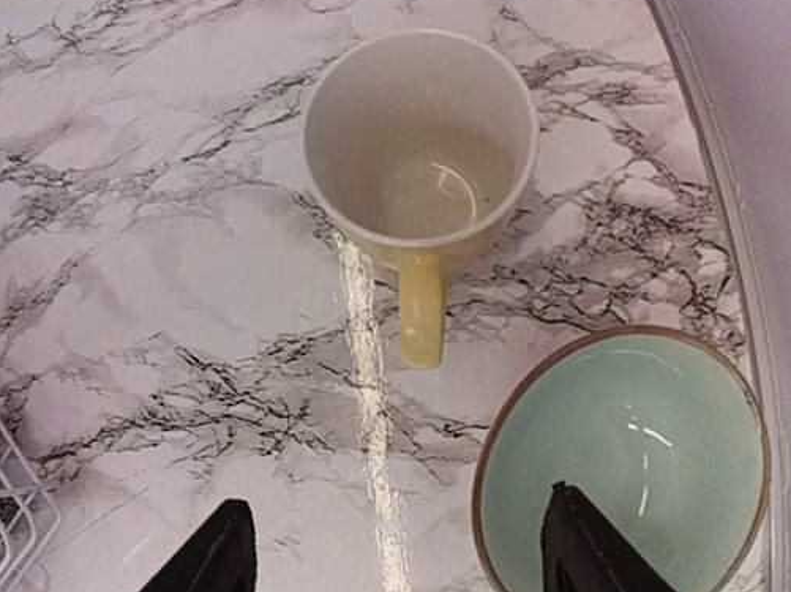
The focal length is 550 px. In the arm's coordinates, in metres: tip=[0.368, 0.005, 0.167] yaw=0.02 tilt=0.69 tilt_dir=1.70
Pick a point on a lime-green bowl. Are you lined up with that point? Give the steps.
Lime-green bowl: pixel (638, 415)
Where the gripper would land if it went straight down: (421, 435)
Gap right in the picture ~ 0.090 m
Gap up in the picture ~ 0.009 m
Picture right, in the arm's axes = (cos(yaw), sin(yaw)) = (cos(0.02), sin(0.02)) = (1.000, 0.020)
Picture up, in the arm's axes = (-sin(yaw), cos(yaw)) = (-0.020, 1.000)
Move = gap right * picture right + gap up * picture up = 0.090 * (1.000, 0.020) + 0.009 * (-0.020, 1.000) = (0.090, 0.011) m
New position = tip + move = (0.368, 0.005) + (0.090, 0.011) = (0.458, 0.016) m
Length of the move = sqrt(0.090**2 + 0.011**2) = 0.091 m
Lined up (within 0.02 m)? 0.091 >= 0.02, so no
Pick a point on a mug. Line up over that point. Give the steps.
Mug: pixel (420, 123)
Where the gripper would land if it went straight down: (421, 435)
Gap right in the picture ~ 0.005 m
Gap up in the picture ~ 0.137 m
Picture right, in the arm's axes = (cos(yaw), sin(yaw)) = (cos(0.02), sin(0.02)) = (1.000, 0.020)
Picture up, in the arm's axes = (-sin(yaw), cos(yaw)) = (-0.020, 1.000)
Move = gap right * picture right + gap up * picture up = 0.005 * (1.000, 0.020) + 0.137 * (-0.020, 1.000) = (0.002, 0.137) m
New position = tip + move = (0.368, 0.005) + (0.002, 0.137) = (0.370, 0.142) m
Length of the move = sqrt(0.002**2 + 0.137**2) = 0.137 m
Lined up to begin with (within 0.02 m)? 0.137 >= 0.02, so no
